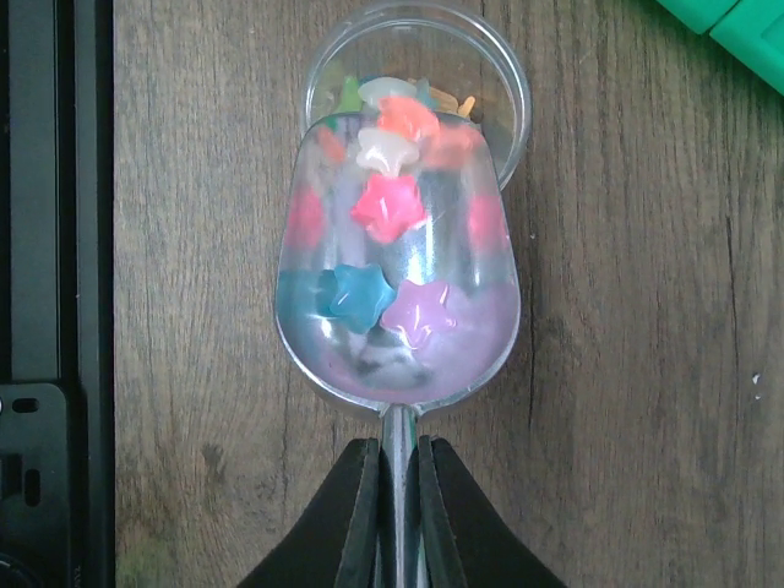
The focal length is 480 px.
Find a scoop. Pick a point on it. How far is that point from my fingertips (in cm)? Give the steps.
Where the fingertips would meet: pixel (397, 466), depth ≈ 9.5 cm
Scoop: pixel (398, 294), depth ≈ 11.5 cm
Ahead = object depth − fingertip depth = 11.5 − 9.5 = 2.0 cm
Right of the fingertips ≈ 0.1 cm
Down from the fingertips ≈ -3.4 cm
Total distance = √(ahead² + right² + down²) = √(2.0² + 0.1² + (-3.4)²) = 3.9 cm
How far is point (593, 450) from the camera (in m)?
0.230
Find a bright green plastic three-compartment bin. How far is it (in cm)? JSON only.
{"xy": [747, 27], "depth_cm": 20.3}
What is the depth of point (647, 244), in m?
0.235
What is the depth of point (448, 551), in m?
0.055
